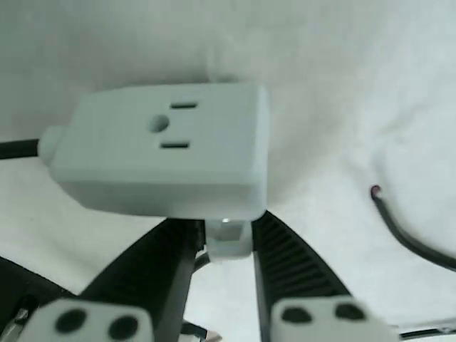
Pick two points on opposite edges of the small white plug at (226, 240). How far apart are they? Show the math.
Actual size ≈ 1.7 cm
Opposite edges: (206, 241), (251, 239)
Size in pixels = √((251 - 206)² + (241 - 239)²) = 45 px
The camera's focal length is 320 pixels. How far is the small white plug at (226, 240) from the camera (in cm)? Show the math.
Depth = focal length × actual size / size in pixels = 320 × 1.7 / 45 = 12.1 cm
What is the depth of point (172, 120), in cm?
8.1
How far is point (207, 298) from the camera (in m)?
0.212
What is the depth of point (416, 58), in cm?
8.0
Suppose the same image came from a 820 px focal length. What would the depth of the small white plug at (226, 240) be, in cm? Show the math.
Depth = focal length × actual size / size in pixels = 820 × 1.7 / 45 = 31.0 cm
